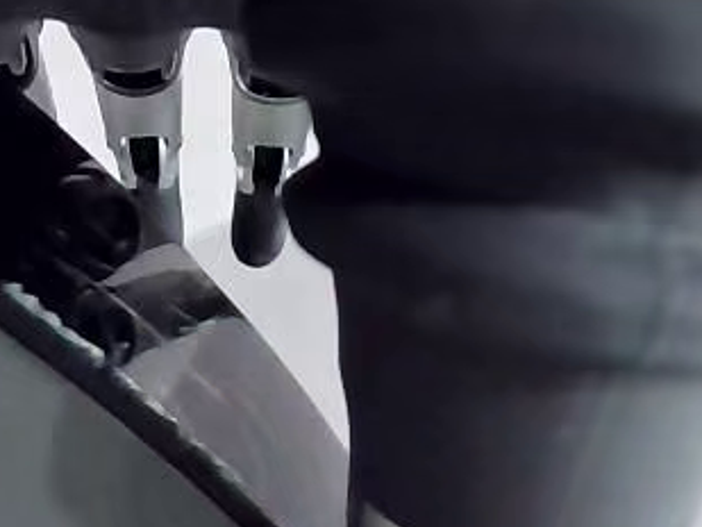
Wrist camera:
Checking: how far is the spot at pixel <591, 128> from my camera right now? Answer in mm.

55 millimetres

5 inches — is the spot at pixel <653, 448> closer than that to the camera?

Yes

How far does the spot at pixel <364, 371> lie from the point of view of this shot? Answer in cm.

6.9 centimetres

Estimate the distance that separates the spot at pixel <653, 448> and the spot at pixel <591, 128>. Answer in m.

0.030 metres

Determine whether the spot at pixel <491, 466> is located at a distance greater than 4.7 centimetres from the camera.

Yes

